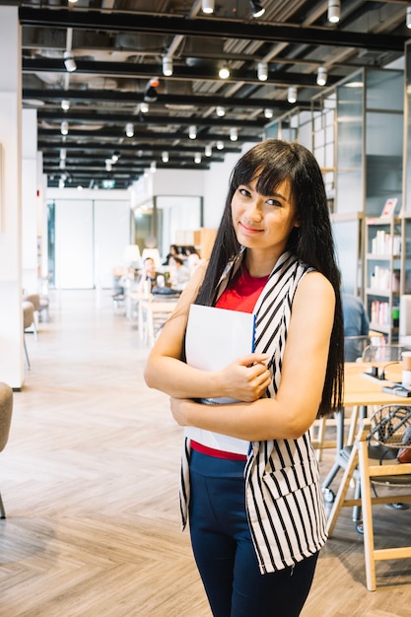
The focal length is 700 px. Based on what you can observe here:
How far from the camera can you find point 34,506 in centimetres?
415

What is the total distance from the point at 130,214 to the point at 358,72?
20064mm

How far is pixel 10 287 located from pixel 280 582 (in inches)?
250

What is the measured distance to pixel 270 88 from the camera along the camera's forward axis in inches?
502

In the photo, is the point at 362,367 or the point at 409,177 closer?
the point at 362,367

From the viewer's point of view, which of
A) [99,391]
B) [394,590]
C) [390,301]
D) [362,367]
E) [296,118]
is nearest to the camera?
[394,590]

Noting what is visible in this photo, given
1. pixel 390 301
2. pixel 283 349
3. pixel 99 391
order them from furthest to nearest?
pixel 390 301 → pixel 99 391 → pixel 283 349

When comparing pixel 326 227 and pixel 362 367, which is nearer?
pixel 326 227

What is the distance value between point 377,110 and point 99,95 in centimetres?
488

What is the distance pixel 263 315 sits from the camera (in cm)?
147

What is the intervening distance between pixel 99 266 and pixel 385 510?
2582 cm

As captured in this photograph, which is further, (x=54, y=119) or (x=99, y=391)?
(x=54, y=119)

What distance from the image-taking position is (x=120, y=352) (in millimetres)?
10617

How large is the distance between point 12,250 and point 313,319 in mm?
6229

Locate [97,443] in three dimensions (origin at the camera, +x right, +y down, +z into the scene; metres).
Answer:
(-0.87, 1.07, 5.57)

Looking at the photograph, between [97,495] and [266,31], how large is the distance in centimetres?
604

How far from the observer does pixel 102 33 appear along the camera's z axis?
9.50 metres

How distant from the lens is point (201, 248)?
20.2 metres

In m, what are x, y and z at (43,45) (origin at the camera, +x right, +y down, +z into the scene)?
(-2.15, -3.49, 9.27)

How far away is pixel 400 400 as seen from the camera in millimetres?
3453

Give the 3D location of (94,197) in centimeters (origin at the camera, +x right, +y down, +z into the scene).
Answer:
(-471, -469, 2948)

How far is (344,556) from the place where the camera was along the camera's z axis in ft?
11.4

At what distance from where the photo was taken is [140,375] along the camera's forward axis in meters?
8.66
